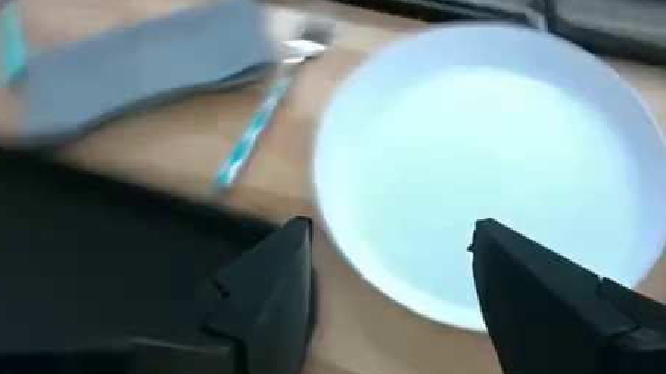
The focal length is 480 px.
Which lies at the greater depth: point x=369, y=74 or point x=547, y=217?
point x=369, y=74
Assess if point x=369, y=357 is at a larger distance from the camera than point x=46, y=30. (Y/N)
N
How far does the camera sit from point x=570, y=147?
roughly 37.8 cm
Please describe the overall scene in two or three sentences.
A light wooden-looking surface holds a large round white plate on the right, with a teal-and-white-handled utensil and a blue-grey cloth to its left. Two dark gripper fingers extend into view from the bottom, and a large black area fills the lower left. The image is somewhat blurred, and another teal object is partly visible at the left edge.
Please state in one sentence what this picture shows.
The picture shows a round white plate, a utensil with a teal and white handle, and a blue-grey cloth on a light wooden-looking surface, with dark gripper fingers in the foreground.
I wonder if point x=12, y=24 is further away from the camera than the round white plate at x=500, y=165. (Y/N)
Y
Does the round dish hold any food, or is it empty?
It is empty.
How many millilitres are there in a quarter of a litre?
250 millilitres
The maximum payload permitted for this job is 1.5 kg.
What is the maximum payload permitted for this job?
The maximum permitted payload is 1.5 kg.
